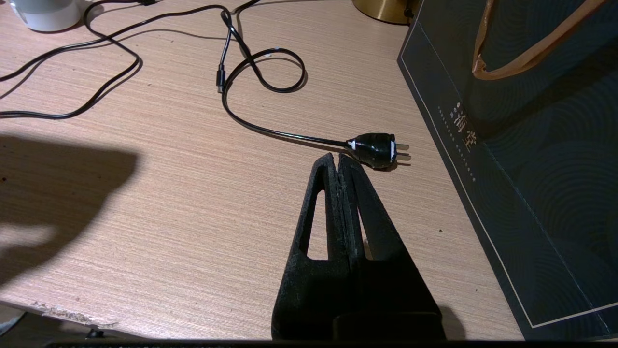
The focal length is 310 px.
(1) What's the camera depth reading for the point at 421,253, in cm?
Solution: 24.5 centimeters.
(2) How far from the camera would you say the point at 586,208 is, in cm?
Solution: 17.2 centimeters.
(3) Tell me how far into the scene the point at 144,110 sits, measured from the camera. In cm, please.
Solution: 30.0 centimeters.
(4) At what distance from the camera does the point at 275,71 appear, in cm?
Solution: 34.8 centimeters.
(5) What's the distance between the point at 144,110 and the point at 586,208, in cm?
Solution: 34.9 centimeters.
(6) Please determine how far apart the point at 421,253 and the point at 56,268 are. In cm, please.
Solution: 26.7 centimeters.
